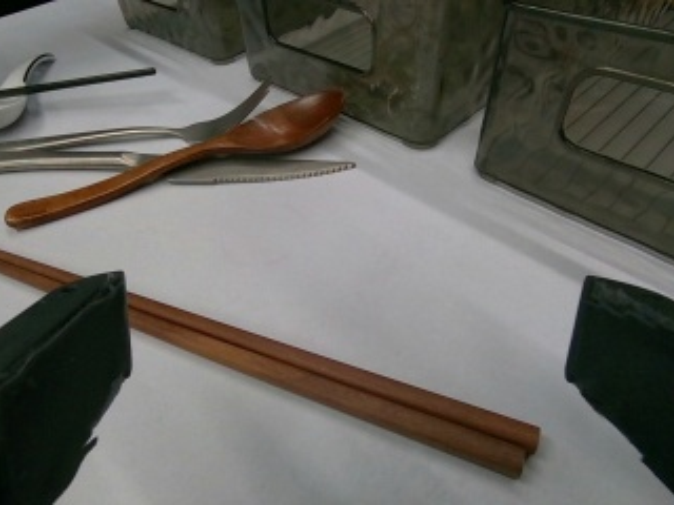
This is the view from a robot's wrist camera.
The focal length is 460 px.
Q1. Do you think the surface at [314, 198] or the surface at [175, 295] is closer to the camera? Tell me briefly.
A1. The surface at [175, 295], I think.

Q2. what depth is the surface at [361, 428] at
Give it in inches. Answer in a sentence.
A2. Its depth is about 5.6 in.

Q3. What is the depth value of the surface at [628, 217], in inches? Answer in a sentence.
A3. That's 7.2 in.

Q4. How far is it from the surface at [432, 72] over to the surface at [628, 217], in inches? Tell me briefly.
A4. Straight line: 4.0 in.

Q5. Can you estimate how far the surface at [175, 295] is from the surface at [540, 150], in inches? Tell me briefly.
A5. roughly 6.3 in

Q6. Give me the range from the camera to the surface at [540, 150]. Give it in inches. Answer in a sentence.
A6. I'd say 7.6 in.

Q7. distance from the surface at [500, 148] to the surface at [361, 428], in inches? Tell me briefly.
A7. Straight line: 5.3 in.

